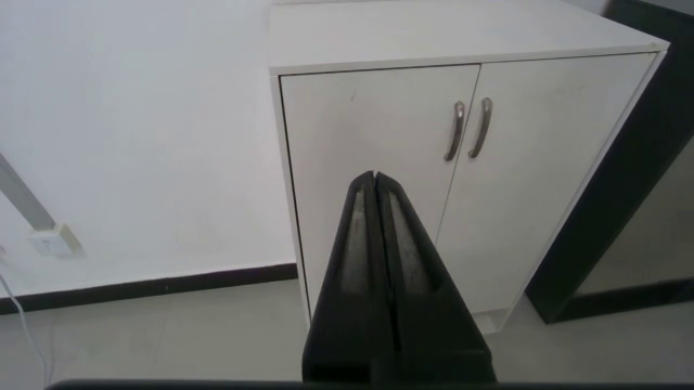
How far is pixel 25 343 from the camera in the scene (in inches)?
34.55

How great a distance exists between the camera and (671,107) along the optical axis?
55.9 centimetres

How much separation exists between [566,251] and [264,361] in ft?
2.48

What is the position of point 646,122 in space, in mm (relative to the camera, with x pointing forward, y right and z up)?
(600, 514, 133)

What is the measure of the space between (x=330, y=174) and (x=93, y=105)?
0.47 m

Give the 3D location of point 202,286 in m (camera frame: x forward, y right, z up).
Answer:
(0.959, -0.389, -0.233)

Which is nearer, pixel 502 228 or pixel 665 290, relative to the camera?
pixel 502 228

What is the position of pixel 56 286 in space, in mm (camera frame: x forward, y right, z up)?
(896, -735, -219)

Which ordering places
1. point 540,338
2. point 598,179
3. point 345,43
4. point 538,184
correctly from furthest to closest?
point 540,338
point 598,179
point 538,184
point 345,43

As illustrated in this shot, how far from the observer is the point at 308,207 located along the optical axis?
1.597ft

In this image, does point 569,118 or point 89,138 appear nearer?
point 569,118

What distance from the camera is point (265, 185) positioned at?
2.585ft

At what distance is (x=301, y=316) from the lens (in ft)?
3.04

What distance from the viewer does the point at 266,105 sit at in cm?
66.0

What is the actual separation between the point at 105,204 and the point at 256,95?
416 mm

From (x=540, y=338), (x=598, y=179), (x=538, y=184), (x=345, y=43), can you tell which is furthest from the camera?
(x=540, y=338)

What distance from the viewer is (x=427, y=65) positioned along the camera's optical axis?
385 millimetres

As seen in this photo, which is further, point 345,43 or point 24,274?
point 24,274

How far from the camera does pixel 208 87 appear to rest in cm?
62.9

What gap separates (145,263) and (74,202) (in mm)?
226

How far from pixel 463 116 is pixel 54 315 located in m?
1.11

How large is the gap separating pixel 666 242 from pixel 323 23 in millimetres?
842

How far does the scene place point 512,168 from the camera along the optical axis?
0.52 metres
